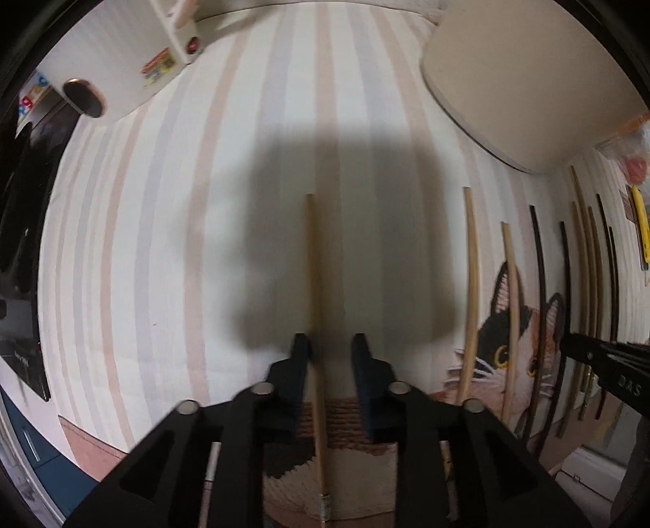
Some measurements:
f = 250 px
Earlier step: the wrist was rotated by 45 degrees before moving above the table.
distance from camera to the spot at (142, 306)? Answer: 11.8 centimetres
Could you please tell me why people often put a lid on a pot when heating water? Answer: A lid keeps heat and steam in, so the water heats up faster.
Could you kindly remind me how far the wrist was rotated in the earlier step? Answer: The wrist was rotated by 45 degrees.
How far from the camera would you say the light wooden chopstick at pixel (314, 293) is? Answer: 12.4 centimetres
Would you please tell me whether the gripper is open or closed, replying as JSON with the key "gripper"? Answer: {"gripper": "open"}
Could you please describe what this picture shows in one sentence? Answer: A black two-fingered gripper is positioned over a pale striped surface decorated with cats, where several light and dark thin sticks are laid out.
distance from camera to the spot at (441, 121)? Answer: 13.9 centimetres
